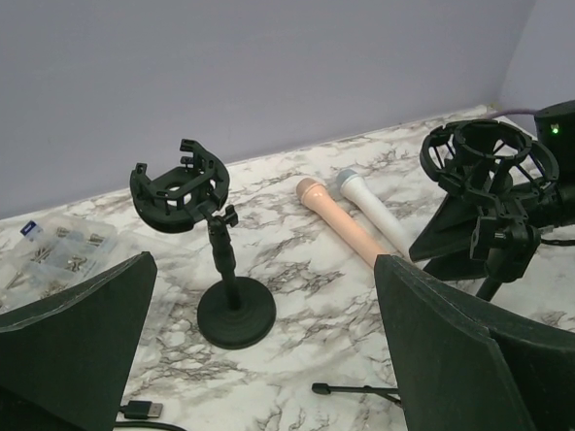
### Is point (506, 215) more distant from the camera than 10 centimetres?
Yes.

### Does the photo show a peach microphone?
Yes.

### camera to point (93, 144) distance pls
~65.8 centimetres.

